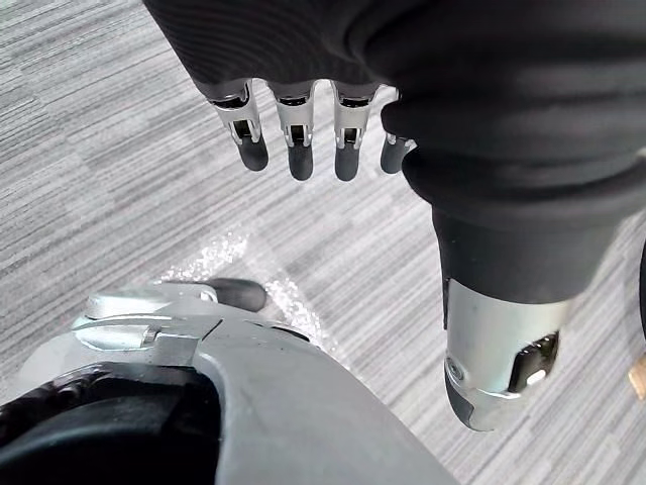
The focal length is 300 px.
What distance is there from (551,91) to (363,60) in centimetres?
3.7

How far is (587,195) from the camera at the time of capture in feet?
0.181

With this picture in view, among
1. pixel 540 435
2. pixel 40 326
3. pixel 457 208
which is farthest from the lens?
pixel 540 435

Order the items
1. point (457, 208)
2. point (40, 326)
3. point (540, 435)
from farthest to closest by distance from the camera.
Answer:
point (540, 435) → point (40, 326) → point (457, 208)

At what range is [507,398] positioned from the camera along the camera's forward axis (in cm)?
9.1

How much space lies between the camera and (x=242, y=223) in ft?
1.778

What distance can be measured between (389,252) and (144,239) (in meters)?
0.443

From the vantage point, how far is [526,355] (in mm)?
81

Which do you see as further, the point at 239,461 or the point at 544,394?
the point at 544,394

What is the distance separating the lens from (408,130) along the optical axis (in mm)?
67

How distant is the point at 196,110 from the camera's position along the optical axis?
1.708ft

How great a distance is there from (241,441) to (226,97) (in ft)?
0.367

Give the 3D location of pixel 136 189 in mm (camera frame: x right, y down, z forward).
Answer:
(-318, -101, 497)

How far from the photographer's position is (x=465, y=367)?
0.091 meters

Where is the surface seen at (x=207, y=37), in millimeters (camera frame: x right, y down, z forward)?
(-31, -53, 76)

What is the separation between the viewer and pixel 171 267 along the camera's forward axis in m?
0.510

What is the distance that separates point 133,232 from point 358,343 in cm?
44.8

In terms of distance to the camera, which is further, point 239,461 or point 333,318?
point 333,318

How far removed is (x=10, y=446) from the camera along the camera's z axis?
92 millimetres

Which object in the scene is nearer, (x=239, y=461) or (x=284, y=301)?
(x=239, y=461)

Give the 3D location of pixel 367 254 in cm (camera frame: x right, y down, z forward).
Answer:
(7.3, 0.5, 61.2)

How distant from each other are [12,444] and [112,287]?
46.4cm
